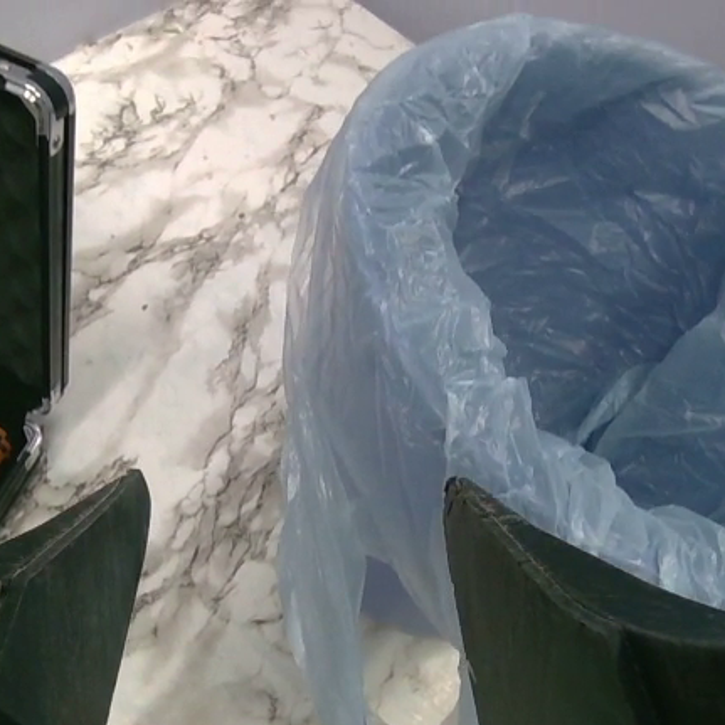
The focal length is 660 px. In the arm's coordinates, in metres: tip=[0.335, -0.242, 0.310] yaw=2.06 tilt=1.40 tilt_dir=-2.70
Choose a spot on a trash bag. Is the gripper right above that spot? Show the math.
Trash bag: at (574, 285)
Going straight down, the gripper lands at: (206, 677)
Gap right in the picture ≈ 0.176 m
Gap up in the picture ≈ 0.186 m
Picture right, in the arm's axes = (cos(yaw), sin(yaw)) = (cos(2.06), sin(2.06)) = (-0.470, 0.883)
Picture up, in the arm's axes = (-sin(yaw), cos(yaw)) = (-0.883, -0.470)
Move = gap right · picture right + gap up · picture up = 0.176 · (-0.470, 0.883) + 0.186 · (-0.883, -0.470) = (-0.247, 0.068) m
Goal = tip + move = (0.335, -0.242) + (-0.247, 0.068) = (0.088, -0.174) m
Distance to move = √((-0.247)² + 0.068²) = 0.256 m
Lined up (within 0.02 m)? 0.256 ≥ 0.02, so no
